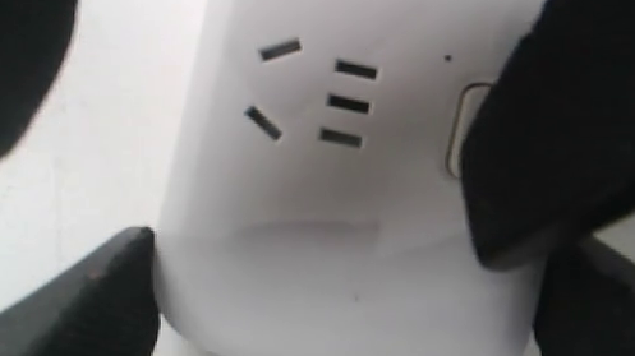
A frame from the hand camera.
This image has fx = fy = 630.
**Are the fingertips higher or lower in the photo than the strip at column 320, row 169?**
The fingertips are lower in the photo.

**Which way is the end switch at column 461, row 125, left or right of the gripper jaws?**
Pretty sure it's right.

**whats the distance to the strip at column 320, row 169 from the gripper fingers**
approx 0.029 m

